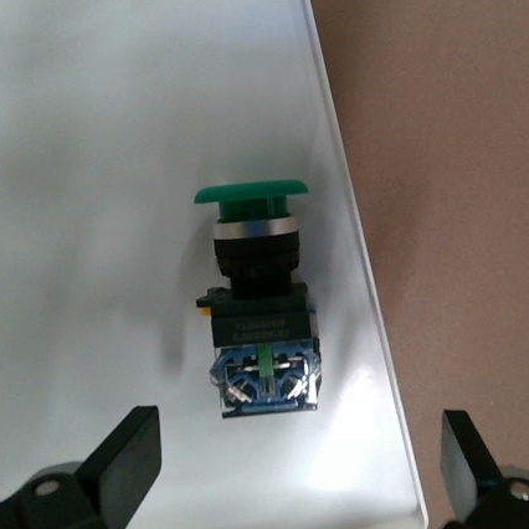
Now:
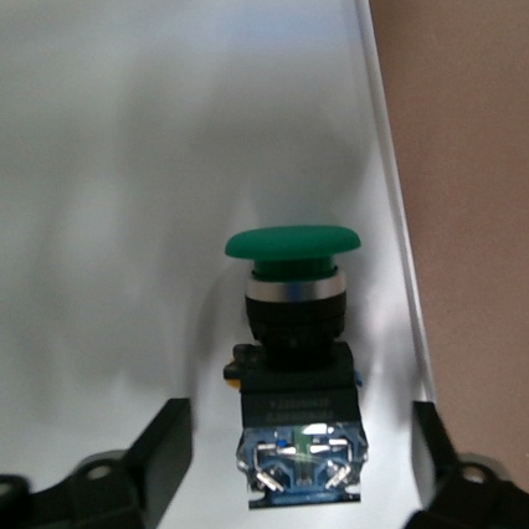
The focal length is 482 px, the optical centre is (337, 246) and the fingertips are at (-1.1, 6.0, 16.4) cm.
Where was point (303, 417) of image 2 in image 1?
[264, 336]
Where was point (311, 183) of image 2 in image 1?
[270, 147]
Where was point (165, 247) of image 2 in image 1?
[148, 208]
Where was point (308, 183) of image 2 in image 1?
[268, 147]
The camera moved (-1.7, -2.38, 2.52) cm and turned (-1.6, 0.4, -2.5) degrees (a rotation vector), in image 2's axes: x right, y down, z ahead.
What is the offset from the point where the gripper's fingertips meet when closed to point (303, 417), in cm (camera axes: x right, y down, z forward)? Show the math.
In image 1: (264, 336)
Lens distortion: small
With the camera's turn undone = (264, 336) rotated by (1.6, -0.4, 2.5) degrees = (257, 319)
Shift in y = 319 - 417 = -98 px
Pixels from centre = 319 - 246 = 73 px
Depth = (focal length * move down - pixels from centre * move ahead) / shift = (482 * (-2.38) - 73 * 2.52) / (-98) = (-1147.16 - 183.96) / (-98) = -1331.12 / (-98) = 13.6 cm
Right of the camera = (x - centre x) * depth / focal length = (303 - 337) * 13.6 / 482 = -1.0 cm
Down from the camera = (y - centre y) * depth / focal length = (417 - 246) * 13.6 / 482 = 4.8 cm
From the fingertips = (right, down, depth) - fingertips = (-1.0, 4.8, 13.6) - (-1.1, 6.0, 16.4) = (0.1, -1.2, -2.8) cm
Would closing now pinch that exact spot? maybe
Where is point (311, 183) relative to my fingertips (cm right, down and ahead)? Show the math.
In image 1: (270, 147)
Lens distortion: small
With the camera's turn undone = (270, 147) rotated by (1.6, -0.4, 2.5) degrees = (271, 130)
Shift in y = 130 - 183 = -53 px
Pixels from centre = 130 - 246 = -116 px
Depth = (focal length * move down - pixels from centre * move ahead) / shift = (482 * (-2.38) - (-116) * 2.52) / (-53) = (-1147.16 - (-292.32)) / (-53) = -854.84 / (-53) = 16.1 cm
Right of the camera = (x - centre x) * depth / focal length = (311 - 337) * 16.1 / 482 = -0.9 cm
Down from the camera = (y - centre y) * depth / focal length = (183 - 246) * 16.1 / 482 = -2.1 cm
From the fingertips = (right, down, depth) - fingertips = (-0.9, -2.1, 16.1) - (-1.1, 6.0, 16.4) = (0.2, -8.1, -0.3) cm
Would closing now pinch that exact spot? no
